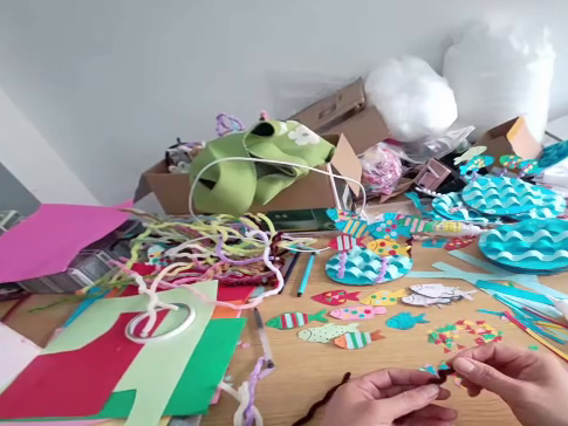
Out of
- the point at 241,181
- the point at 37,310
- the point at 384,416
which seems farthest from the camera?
the point at 37,310

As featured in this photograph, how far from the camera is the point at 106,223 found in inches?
29.49

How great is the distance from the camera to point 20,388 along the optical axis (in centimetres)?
47.6

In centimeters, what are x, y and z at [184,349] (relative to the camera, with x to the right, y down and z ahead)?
(-12.0, 22.8, 47.0)

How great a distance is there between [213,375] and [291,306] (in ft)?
0.510

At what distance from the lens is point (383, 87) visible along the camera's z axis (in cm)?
95.2

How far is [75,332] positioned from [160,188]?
13.13 inches

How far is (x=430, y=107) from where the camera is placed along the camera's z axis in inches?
36.20

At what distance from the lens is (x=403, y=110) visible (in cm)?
87.9

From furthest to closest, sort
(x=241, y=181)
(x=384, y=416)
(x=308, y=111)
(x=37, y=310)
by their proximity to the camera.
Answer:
(x=308, y=111) → (x=37, y=310) → (x=241, y=181) → (x=384, y=416)

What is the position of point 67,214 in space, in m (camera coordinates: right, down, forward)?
(-0.382, 0.019, 0.821)

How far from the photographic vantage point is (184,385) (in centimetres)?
40.6

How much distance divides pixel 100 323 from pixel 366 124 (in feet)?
2.424

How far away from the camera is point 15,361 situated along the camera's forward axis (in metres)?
0.503

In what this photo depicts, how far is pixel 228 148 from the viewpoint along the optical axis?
56.8cm

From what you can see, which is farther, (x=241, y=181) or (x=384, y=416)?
(x=241, y=181)

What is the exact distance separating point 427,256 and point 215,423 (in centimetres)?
41.5

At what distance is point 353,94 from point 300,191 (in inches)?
20.30

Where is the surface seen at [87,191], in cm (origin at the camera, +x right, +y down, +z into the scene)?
(-66.9, -7.5, 159.8)

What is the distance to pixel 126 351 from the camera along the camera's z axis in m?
0.496

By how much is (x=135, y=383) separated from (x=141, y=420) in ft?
0.217
